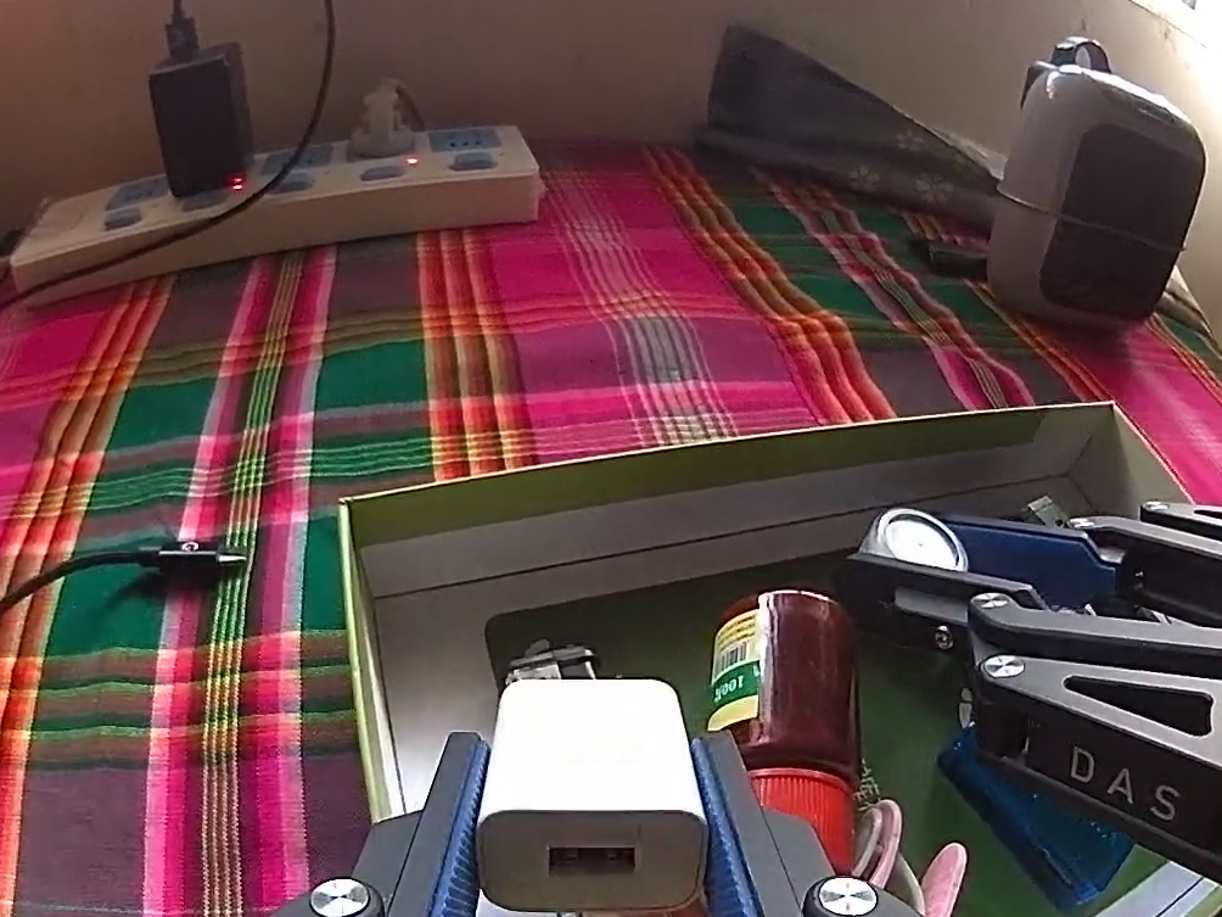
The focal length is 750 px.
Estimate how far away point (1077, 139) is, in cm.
23.6
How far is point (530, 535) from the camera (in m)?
0.175
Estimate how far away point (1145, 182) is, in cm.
24.2
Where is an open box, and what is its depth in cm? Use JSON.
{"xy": [707, 475], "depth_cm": 17.7}
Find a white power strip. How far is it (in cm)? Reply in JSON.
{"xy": [279, 214], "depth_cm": 28.3}
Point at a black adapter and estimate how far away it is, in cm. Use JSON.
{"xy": [202, 119], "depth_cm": 25.6}
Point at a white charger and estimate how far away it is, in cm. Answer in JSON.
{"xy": [588, 790], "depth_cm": 10.2}
